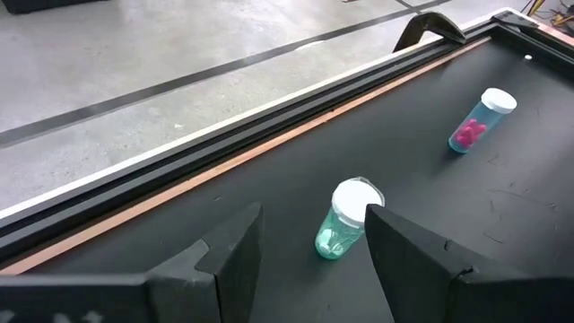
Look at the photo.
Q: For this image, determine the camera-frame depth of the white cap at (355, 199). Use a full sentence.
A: Along the camera's viewing axis, the white cap at (355, 199) is 15.8 cm out.
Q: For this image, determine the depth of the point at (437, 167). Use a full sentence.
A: Along the camera's viewing axis, the point at (437, 167) is 29.7 cm out.
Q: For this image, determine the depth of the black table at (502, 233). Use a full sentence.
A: Along the camera's viewing axis, the black table at (502, 233) is 25.7 cm out.
